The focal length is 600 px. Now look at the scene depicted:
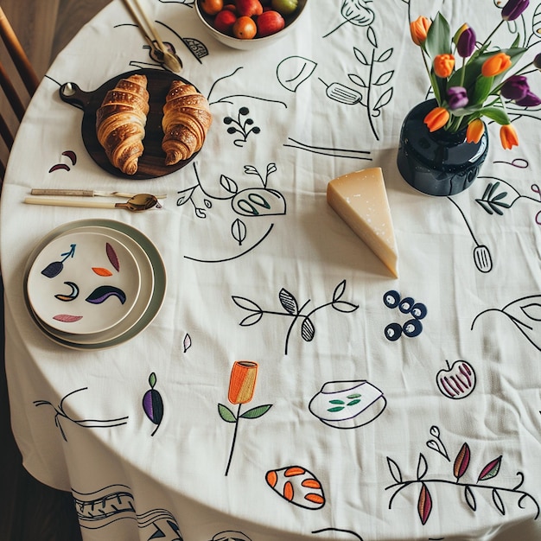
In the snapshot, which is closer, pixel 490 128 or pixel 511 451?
pixel 511 451

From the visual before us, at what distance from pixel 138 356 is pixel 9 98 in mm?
903

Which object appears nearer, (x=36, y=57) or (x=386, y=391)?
(x=386, y=391)

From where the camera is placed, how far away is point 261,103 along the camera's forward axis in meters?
1.29

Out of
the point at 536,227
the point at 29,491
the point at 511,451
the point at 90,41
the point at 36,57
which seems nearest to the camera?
the point at 511,451

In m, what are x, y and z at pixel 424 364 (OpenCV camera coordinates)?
(0.26, 0.16, 1.03)

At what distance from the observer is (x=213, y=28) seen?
4.37 ft

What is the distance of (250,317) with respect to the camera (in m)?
1.07

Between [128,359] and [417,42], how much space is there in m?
0.74

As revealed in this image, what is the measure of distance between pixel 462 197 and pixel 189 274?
0.55 metres

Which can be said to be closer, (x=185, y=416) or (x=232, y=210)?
(x=185, y=416)

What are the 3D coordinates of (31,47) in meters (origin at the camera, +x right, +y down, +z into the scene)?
(-1.00, -0.94, 2.54)

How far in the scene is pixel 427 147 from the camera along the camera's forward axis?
1.11m

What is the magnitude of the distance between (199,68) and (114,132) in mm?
277

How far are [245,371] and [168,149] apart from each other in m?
0.47

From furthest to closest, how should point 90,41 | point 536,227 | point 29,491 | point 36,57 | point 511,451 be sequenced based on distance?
1. point 36,57
2. point 29,491
3. point 90,41
4. point 536,227
5. point 511,451

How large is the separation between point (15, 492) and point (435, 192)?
57.2 inches

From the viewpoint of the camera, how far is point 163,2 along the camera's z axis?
1407 mm

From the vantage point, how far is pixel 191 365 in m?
1.03

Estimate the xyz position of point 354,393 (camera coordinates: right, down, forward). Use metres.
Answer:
(0.14, 0.20, 1.00)

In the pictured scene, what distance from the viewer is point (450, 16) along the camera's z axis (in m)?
1.38

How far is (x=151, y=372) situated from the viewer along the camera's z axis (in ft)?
3.36

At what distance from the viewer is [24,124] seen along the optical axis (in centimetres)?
124
